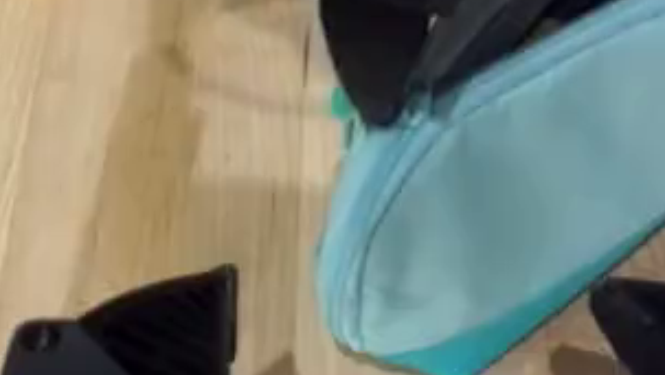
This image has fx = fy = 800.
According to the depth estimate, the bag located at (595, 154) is 0.235 m from the camera.
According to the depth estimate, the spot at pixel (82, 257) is 0.343 m from the camera.
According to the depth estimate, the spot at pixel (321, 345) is 0.306 m from the camera.
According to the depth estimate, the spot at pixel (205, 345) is 0.140 m from the camera.
